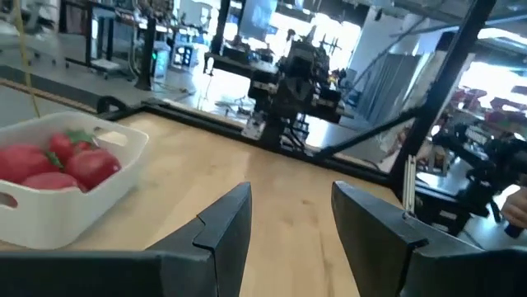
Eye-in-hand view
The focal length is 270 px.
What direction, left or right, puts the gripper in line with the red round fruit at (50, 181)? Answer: left
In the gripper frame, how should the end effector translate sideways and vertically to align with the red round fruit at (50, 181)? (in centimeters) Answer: 24.1 left / 7.1 down
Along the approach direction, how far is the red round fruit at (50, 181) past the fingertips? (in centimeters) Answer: 15.7
